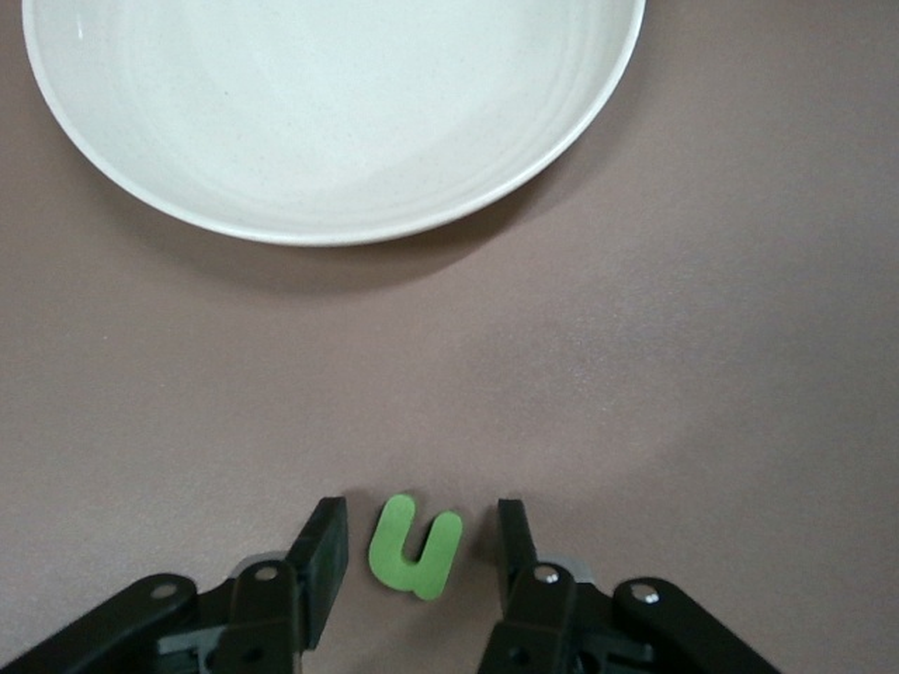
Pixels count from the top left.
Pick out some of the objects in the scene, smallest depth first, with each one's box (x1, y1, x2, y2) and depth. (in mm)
- green letter U: [368, 494, 462, 601], 147 mm
- white plate: [22, 0, 645, 246], 184 mm

